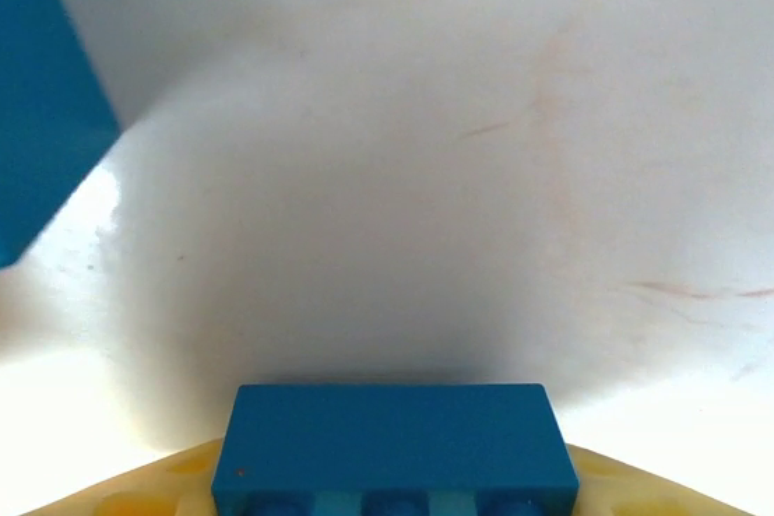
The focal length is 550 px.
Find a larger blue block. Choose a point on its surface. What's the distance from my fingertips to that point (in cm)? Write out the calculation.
Where the fingertips would meet: at (394, 472), depth ≈ 9.4 cm
Larger blue block: at (369, 498), depth ≈ 7.1 cm
Ahead = object depth - fingertip depth = 7.1 - 9.4 = -2.3 cm
Right of the fingertips ≈ -0.4 cm
Down from the fingertips ≈ -0.5 cm
Total distance = √(ahead² + right² + down²) = √((-2.3)² + (-0.4)² + (-0.5)²) = 2.4 cm
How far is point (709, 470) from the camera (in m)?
0.123
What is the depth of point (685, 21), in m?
0.068
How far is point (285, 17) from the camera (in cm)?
6.2
